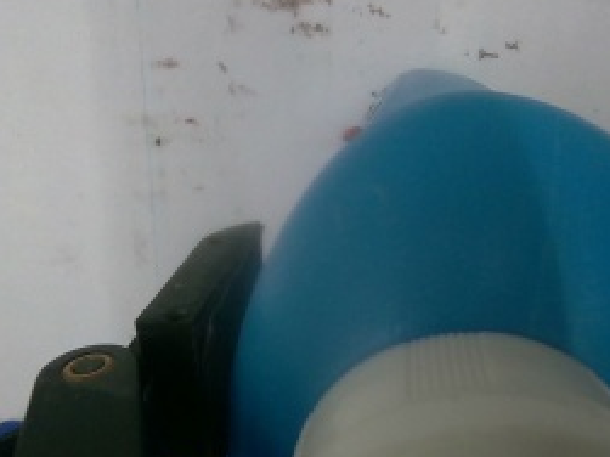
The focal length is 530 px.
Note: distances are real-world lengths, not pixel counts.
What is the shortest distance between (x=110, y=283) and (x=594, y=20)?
9.24 inches

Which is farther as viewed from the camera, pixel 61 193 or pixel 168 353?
pixel 61 193

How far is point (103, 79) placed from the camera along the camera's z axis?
228 millimetres

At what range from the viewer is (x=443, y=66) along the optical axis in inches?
8.20

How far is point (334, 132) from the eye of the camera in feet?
0.722

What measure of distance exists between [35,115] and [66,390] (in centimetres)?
19.8

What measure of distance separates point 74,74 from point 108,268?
0.085 meters

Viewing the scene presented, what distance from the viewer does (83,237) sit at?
246mm

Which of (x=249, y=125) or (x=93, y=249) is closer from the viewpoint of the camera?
(x=249, y=125)

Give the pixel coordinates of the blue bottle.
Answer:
[475, 227]

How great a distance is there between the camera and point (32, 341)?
264 millimetres

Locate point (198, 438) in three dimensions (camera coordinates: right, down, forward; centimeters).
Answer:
(-1.6, 3.1, 8.0)

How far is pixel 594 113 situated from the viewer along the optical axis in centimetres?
20.5

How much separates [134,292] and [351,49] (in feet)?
0.475

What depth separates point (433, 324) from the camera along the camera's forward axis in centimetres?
6.5

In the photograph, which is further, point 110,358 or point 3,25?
point 3,25

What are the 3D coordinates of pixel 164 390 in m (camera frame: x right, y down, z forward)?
(-0.020, 0.023, 0.079)

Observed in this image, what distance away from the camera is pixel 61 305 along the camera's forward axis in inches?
10.10
